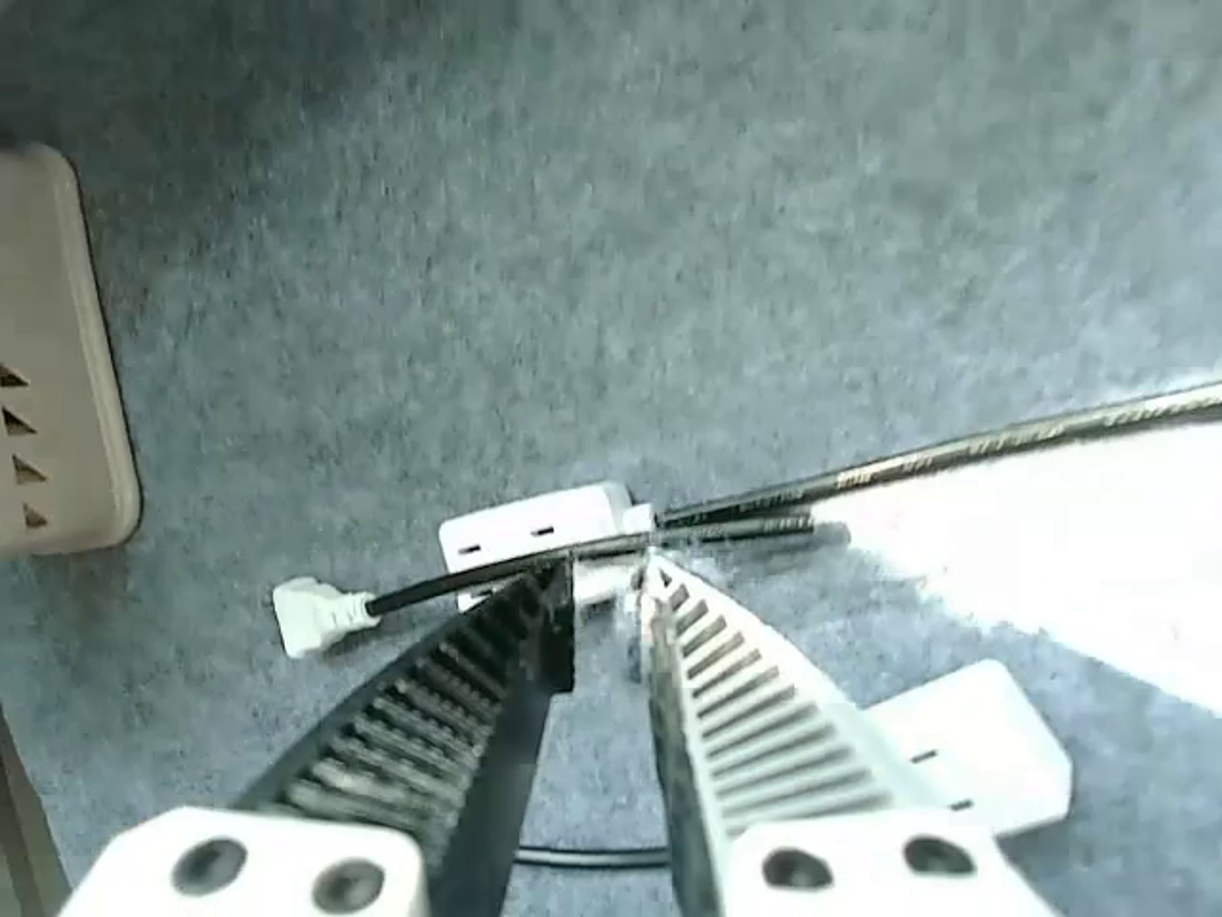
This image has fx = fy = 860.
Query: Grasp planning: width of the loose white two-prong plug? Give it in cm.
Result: 2.1cm
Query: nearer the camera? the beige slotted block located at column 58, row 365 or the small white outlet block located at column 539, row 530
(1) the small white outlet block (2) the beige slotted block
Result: 1
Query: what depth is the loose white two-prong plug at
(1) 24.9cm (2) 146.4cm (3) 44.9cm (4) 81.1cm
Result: 1
